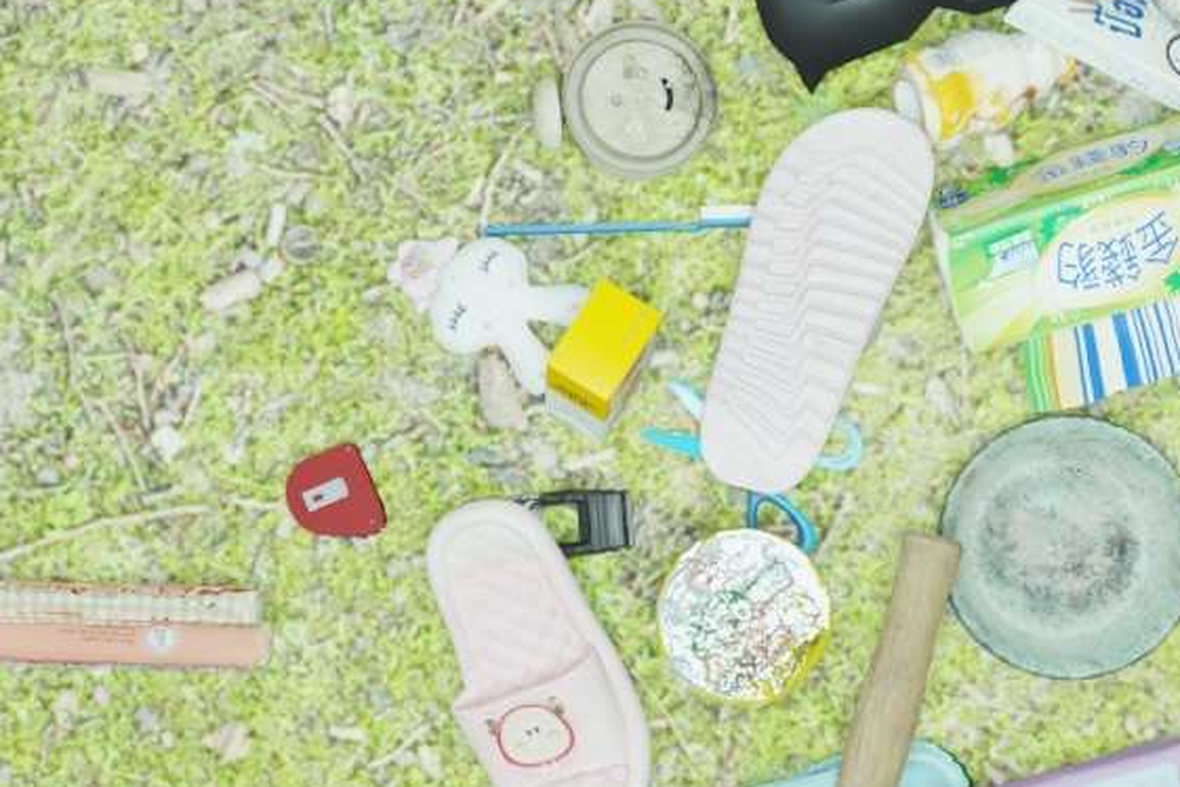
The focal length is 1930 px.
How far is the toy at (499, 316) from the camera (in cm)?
116.3
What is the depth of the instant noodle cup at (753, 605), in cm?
112.2
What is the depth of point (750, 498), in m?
1.17
